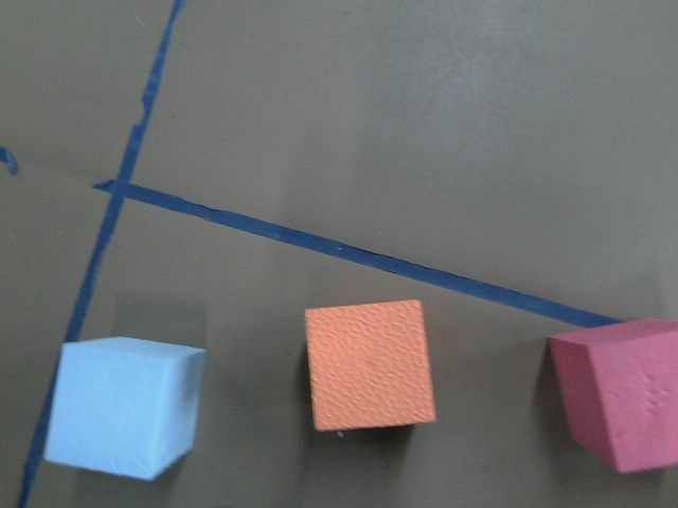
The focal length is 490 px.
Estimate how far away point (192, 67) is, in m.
0.34
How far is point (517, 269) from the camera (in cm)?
30.2
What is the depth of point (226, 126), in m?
0.33
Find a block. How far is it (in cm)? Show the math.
Position in the image: (125, 392)
Opposite edges: (54, 396), (196, 417)
Size in pixels = √((196 − 54)² + (417 − 396)²) = 144 px
Physical size ≈ 8.1 cm
Distance from the camera = focal length × physical size / size in pixels = 490 × 8.1 / 144 = 27.6 cm
